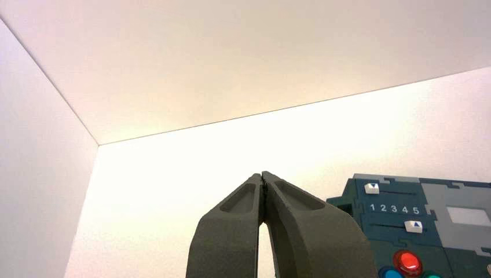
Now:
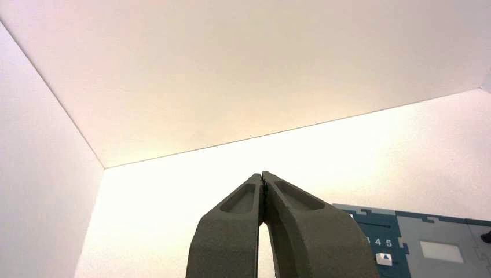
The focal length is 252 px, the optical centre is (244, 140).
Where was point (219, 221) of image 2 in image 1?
on the gripper
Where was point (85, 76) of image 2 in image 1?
[72, 47]
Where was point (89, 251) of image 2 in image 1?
[87, 232]
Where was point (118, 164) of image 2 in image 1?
[115, 142]
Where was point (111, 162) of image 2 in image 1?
[107, 140]
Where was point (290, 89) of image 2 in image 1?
[296, 63]
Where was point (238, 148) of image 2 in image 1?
[240, 126]
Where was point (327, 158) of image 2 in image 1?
[333, 138]
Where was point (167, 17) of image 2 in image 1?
out of view
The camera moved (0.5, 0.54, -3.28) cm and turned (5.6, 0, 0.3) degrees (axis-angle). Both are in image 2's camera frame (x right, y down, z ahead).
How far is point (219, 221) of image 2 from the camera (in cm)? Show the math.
Match in image 1: it moves with the camera, so can't triangulate
Depth ≈ 8.2 cm
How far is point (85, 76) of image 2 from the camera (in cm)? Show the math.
Match in image 1: (72, 47)
Lens distortion: small
With the camera's turn undone = (72, 47) rotated by (-5.6, 0, -0.3) degrees = (77, 75)
Parallax in x = 77 - 85 = -8 px, too small to triangulate
Depth ≈ 51.6 cm
